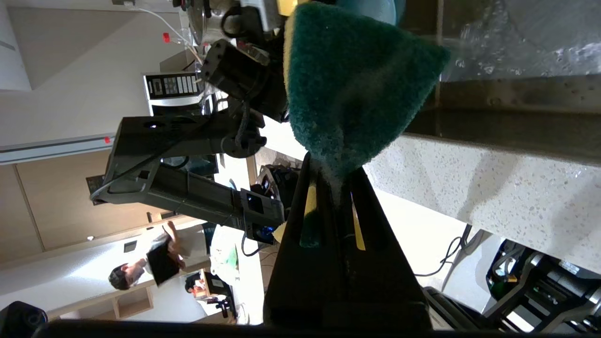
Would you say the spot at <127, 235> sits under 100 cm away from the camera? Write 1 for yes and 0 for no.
0
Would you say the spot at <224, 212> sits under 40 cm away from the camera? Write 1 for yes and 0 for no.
0
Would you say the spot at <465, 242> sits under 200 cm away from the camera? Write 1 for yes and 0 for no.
1
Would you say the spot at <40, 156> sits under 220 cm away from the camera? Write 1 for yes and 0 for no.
1
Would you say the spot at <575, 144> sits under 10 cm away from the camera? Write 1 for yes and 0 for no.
0
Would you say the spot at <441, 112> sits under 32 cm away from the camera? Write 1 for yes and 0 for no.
0
